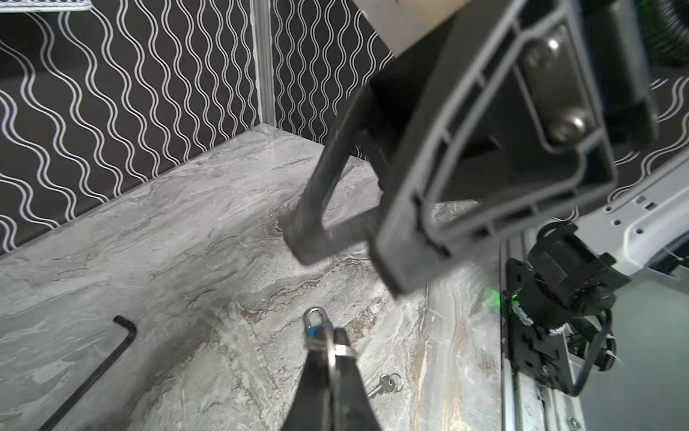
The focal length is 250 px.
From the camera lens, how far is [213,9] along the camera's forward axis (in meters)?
0.548

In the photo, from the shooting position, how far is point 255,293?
1.269 ft

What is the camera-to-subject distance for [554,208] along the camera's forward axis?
0.073 metres

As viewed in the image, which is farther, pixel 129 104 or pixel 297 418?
pixel 129 104

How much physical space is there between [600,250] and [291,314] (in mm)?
394

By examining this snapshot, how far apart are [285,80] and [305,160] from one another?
0.876 ft

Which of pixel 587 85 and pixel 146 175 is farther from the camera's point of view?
pixel 146 175

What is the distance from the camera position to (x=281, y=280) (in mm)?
408

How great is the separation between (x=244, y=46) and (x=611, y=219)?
81.6cm

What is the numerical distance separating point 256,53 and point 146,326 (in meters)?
0.688

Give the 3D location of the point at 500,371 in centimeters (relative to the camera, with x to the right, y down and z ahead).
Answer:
(20.7, 19.3, 36.1)

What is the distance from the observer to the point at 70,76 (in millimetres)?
386

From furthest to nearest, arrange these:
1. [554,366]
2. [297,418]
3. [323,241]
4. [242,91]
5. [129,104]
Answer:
[242,91] > [129,104] > [554,366] > [323,241] > [297,418]

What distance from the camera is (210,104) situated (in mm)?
634

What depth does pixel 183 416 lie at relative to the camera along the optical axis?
0.914 ft

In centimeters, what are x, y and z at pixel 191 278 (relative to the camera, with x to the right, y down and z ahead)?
(-23.9, 9.0, 38.8)

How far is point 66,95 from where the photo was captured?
1.278 ft

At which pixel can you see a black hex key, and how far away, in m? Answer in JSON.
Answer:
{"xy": [91, 380], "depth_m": 0.285}
